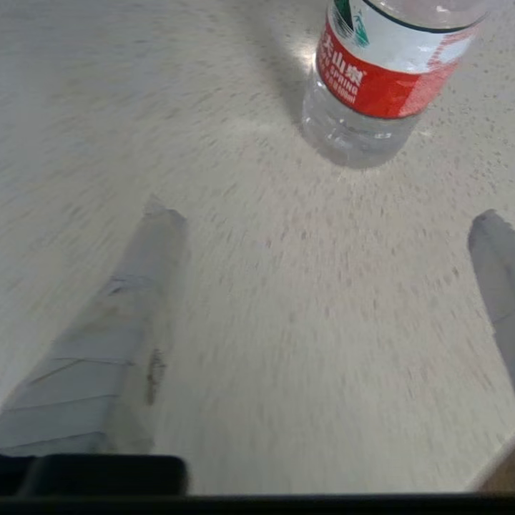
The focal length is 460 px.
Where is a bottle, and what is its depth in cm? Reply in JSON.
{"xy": [393, 41], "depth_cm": 16.9}
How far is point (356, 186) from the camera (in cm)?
27.3
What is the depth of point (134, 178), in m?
0.259
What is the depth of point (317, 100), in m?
0.232
